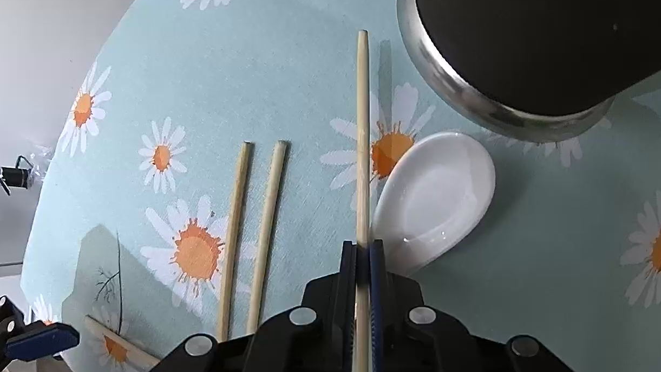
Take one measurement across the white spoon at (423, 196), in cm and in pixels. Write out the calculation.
Actual size ~ 3.6 cm
Edge pixels: (394, 167), (464, 237)
Size in pixels = sqrt((464 - 394)**2 + (237 - 167)**2) = 99 px
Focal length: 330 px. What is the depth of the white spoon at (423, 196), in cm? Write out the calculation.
Distance from the camera = focal length * actual size / size in pixels = 330 * 3.6 / 99 = 12.0 cm
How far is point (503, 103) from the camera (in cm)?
12.4
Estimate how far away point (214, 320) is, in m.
0.142
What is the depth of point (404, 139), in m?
0.138
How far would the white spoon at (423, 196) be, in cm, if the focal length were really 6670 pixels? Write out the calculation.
Distance from the camera = focal length * actual size / size in pixels = 6670 * 3.6 / 99 = 242.5 cm
